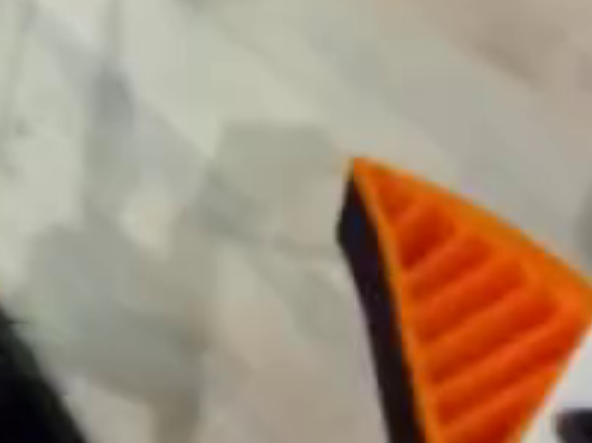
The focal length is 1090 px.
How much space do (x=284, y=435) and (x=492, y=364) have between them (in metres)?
0.282

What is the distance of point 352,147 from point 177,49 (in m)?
0.103

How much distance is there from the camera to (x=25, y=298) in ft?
1.760

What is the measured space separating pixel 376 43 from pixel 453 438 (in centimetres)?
25.5

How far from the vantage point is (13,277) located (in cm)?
54.3

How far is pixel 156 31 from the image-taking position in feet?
1.487

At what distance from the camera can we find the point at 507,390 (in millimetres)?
135

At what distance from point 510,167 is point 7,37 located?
0.302m

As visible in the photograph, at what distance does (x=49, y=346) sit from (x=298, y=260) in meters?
0.177

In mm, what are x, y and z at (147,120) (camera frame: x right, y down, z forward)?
(-63, -43, 459)

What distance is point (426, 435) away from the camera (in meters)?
0.128

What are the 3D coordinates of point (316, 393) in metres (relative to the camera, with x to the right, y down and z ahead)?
(0.006, 0.060, 0.397)

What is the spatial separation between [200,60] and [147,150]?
0.050 metres

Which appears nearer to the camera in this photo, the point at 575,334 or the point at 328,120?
the point at 575,334

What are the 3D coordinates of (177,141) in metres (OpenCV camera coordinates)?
(-0.049, -0.033, 0.446)

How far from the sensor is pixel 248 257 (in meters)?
0.419

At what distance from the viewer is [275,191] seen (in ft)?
1.334

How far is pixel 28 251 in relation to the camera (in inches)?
20.98

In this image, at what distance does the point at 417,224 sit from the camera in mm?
161
